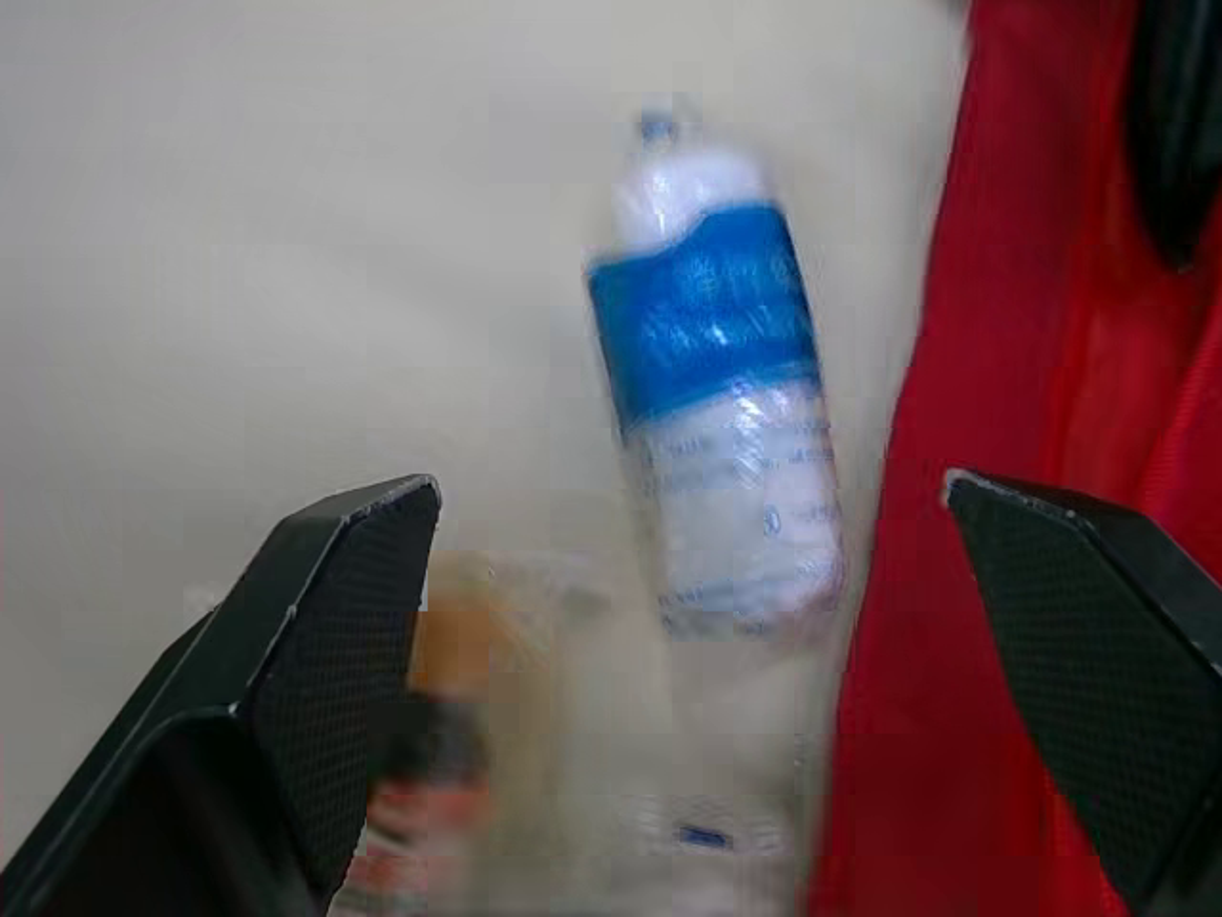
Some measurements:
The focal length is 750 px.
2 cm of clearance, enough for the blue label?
No
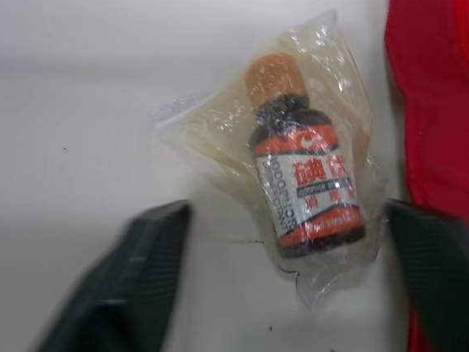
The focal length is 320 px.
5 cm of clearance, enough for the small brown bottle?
Yes
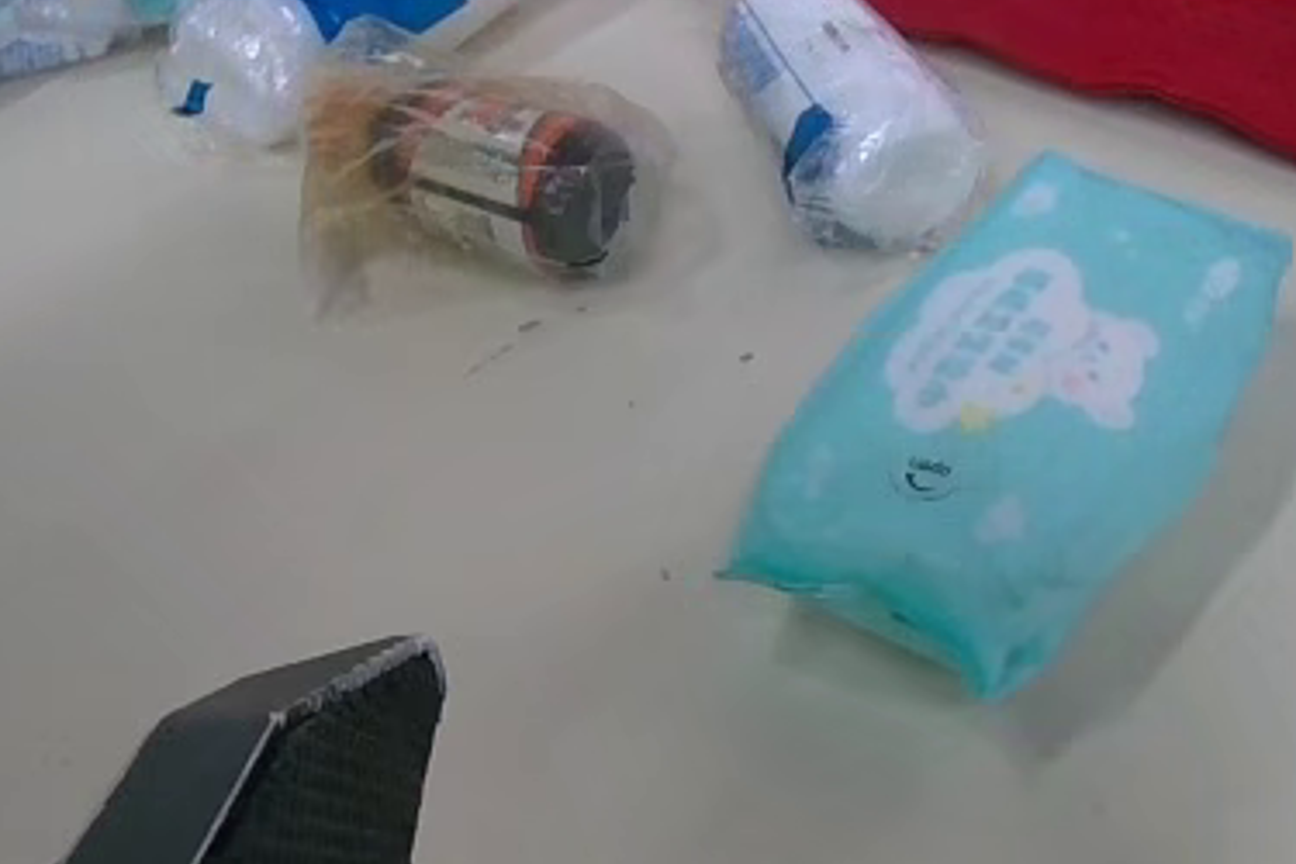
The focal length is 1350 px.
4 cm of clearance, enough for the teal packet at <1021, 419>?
No
